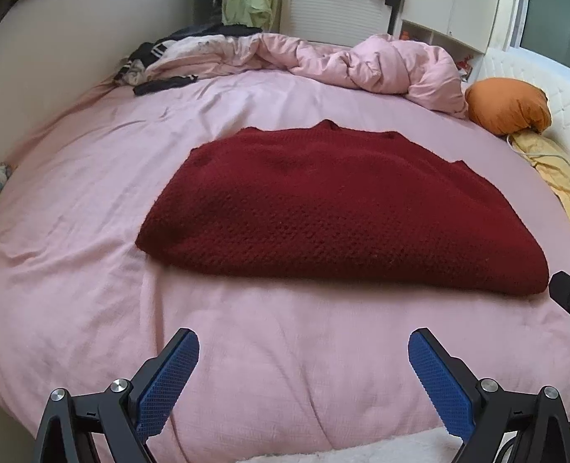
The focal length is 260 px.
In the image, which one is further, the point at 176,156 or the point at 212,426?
the point at 176,156

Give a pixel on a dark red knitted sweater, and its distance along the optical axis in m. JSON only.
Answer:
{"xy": [336, 212], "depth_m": 0.239}

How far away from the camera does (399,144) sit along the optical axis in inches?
15.62

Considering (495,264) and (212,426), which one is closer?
(212,426)

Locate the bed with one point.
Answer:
(75, 266)

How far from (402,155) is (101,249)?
0.43 metres

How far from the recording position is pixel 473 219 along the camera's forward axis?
10.37 inches

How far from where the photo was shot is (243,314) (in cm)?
19.3

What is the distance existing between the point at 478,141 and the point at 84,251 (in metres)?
0.91

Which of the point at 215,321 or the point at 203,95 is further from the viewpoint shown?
the point at 203,95

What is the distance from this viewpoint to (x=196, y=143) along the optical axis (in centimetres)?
38.3

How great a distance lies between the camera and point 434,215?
0.25 metres

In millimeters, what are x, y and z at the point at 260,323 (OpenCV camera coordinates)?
(-20, 70, 187)

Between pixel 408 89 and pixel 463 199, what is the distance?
639mm

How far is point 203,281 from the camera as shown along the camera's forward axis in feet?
0.70

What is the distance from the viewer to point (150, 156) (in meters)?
0.36

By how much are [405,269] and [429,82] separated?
777mm

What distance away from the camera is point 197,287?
20.8cm

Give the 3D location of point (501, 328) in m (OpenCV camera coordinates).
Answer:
(0.222, 0.094, 0.178)
